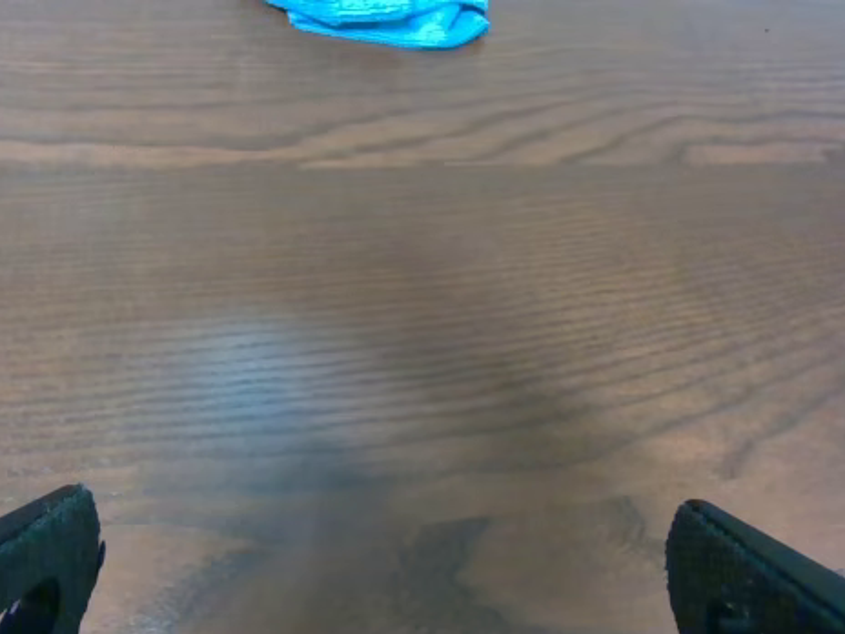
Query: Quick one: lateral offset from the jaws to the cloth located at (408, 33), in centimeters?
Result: 1.5 cm right
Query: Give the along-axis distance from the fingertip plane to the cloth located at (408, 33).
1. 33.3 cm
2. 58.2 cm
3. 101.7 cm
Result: 1.
